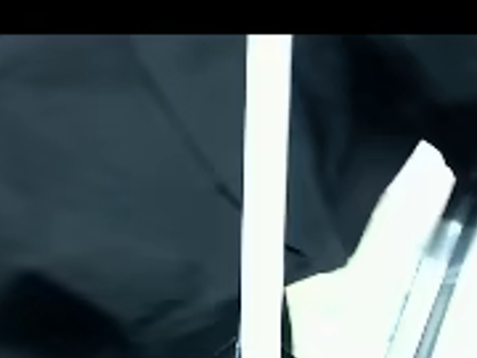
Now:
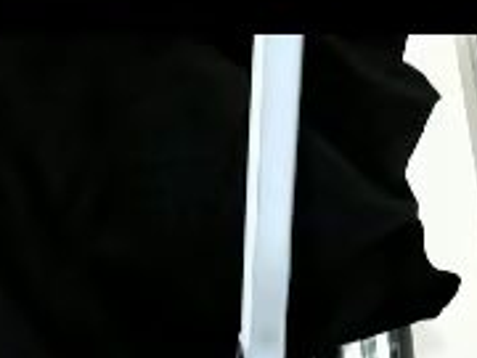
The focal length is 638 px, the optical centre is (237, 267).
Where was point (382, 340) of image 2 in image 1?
out of view
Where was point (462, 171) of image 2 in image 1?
out of view
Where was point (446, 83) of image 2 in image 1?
out of view
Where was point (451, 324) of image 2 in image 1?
out of view
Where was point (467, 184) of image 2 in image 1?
out of view
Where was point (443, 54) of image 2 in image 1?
out of view
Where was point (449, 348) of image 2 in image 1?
out of view
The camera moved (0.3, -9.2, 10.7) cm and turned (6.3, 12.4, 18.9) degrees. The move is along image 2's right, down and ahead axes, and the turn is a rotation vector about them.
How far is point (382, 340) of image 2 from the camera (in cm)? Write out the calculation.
In image 1: out of view, so can't triangulate
Depth by eye ≈ 35.1 cm
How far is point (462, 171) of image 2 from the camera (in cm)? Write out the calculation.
In image 1: out of view, so can't triangulate
Depth by eye ≈ 40.4 cm
